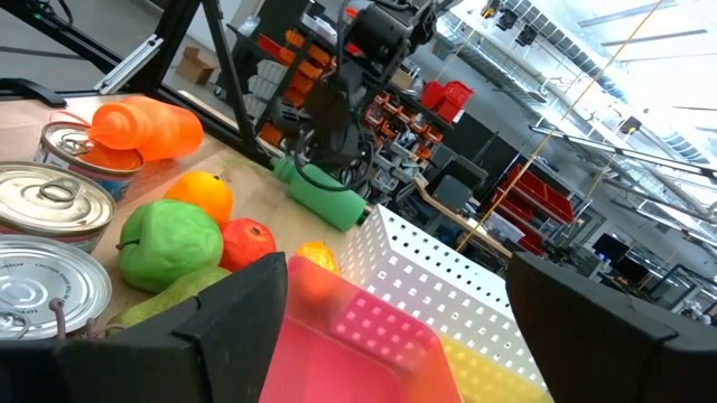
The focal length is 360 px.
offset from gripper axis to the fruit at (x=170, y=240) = Left 162 millimetres; down 73 millimetres.
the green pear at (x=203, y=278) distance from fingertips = 203 millimetres.
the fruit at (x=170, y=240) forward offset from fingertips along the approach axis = 164 millimetres.
